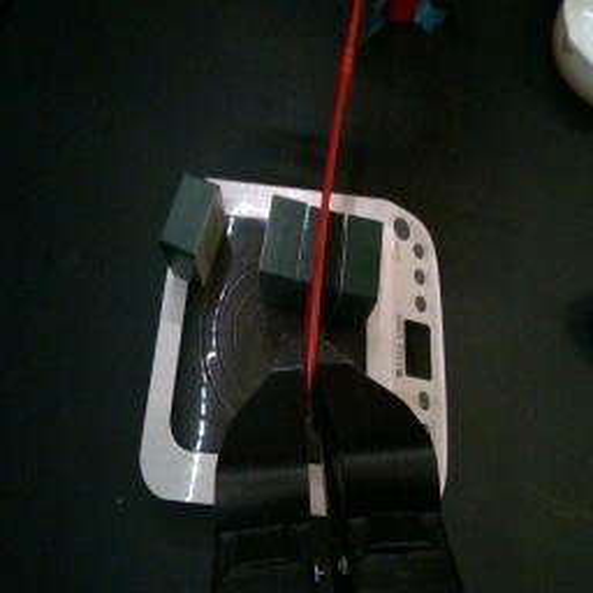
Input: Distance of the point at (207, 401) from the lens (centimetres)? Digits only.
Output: 21.6
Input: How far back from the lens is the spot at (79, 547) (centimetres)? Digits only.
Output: 20.2
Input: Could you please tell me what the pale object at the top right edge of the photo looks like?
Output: A rounded white object, partly visible
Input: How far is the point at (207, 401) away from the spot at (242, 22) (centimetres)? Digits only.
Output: 24.5
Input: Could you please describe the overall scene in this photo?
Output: A black gripper reaches over a white and black kitchen scale on a dark surface, with a thin red rod running up from between its jaws. Several dark green blocks rest on the scale, one of them at its edge. Parts of a white object and a red and blue object show along the top and right edges of the photo.
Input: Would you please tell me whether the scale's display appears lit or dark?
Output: The scale's display appears dark.
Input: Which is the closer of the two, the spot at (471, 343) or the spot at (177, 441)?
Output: spot at (177, 441)
